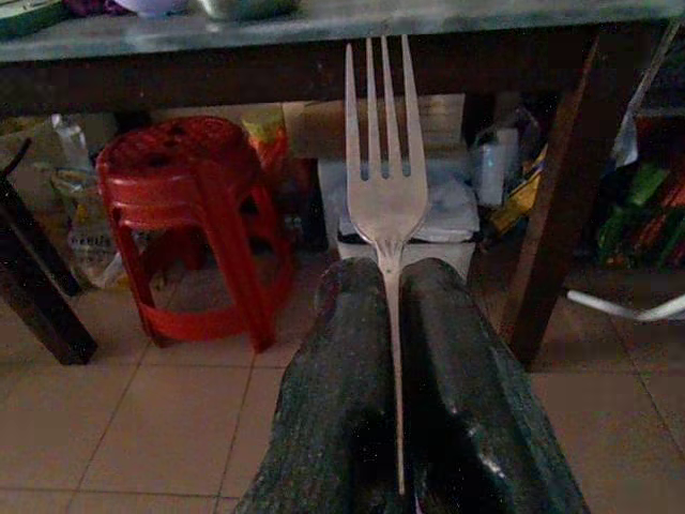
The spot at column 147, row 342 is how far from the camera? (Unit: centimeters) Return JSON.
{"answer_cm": 109}
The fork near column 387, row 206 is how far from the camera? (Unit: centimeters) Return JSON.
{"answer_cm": 12}
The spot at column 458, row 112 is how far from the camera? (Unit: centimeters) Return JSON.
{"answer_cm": 106}
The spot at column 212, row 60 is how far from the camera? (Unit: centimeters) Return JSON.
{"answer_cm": 54}
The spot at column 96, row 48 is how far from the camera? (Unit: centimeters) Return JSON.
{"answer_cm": 52}
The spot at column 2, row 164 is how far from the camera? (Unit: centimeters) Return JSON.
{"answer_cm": 114}
